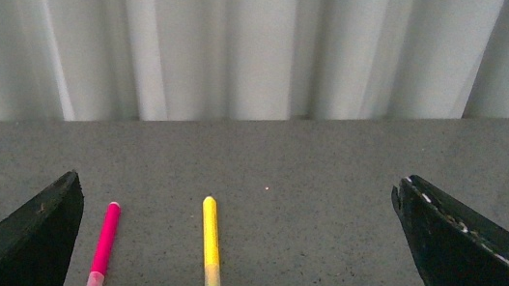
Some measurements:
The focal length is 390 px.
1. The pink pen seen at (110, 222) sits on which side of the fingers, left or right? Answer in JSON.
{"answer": "left"}
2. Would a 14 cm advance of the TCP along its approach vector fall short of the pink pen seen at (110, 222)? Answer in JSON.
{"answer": true}
